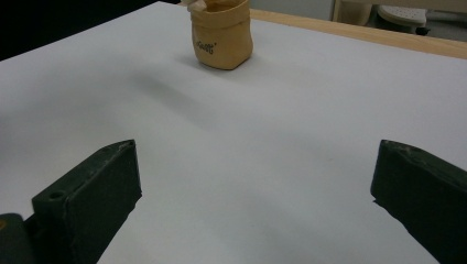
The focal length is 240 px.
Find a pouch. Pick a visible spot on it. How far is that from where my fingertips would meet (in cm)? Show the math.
Where the fingertips would meet: at (252, 145), depth ≈ 11.2 cm
Pouch: at (221, 34), depth ≈ 29.1 cm
Ahead = object depth - fingertip depth = 29.1 - 11.2 = 17.9 cm
Right of the fingertips ≈ -2.2 cm
Down from the fingertips ≈ -12.5 cm
Total distance = √(ahead² + right² + down²) = √(17.9² + (-2.2)² + (-12.5)²) = 21.9 cm
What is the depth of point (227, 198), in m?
0.185
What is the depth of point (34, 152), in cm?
25.5
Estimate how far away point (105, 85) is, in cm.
34.1
